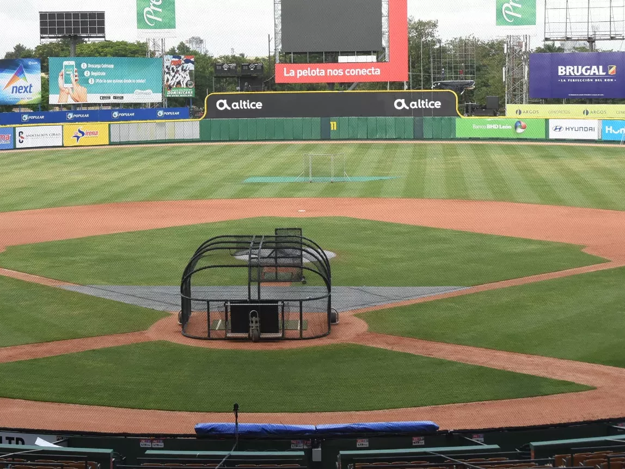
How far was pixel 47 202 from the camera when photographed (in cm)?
4521

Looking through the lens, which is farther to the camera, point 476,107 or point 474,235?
point 476,107

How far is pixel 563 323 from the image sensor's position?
23536 millimetres

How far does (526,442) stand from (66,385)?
9827 mm

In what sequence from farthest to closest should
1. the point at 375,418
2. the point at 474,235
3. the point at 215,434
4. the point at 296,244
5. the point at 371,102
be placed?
the point at 371,102 → the point at 474,235 → the point at 296,244 → the point at 375,418 → the point at 215,434

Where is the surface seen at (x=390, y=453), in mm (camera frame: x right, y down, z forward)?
(1077, 3022, 13011)

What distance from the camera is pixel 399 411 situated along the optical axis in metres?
17.9

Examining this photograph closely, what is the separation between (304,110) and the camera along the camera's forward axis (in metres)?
72.2

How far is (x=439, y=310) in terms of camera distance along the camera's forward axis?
81.8 ft

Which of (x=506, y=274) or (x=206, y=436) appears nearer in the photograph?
(x=206, y=436)

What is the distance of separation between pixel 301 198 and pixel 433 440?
32.3 meters

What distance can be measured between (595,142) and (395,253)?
4137 centimetres

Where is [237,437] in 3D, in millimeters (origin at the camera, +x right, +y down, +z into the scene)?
(-1114, 3014, 13926)

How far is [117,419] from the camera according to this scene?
17.6 metres

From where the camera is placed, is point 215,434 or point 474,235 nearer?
point 215,434

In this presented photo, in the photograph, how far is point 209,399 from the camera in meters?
18.6

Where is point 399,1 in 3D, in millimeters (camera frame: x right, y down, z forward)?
(6624, -17765, 72036)

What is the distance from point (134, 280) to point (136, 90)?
171 feet

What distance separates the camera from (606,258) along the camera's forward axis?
31157 mm

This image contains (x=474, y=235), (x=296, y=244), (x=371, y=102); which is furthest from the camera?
(x=371, y=102)

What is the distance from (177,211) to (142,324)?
18797mm

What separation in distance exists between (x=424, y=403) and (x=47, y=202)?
31.4 meters

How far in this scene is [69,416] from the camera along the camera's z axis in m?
17.7
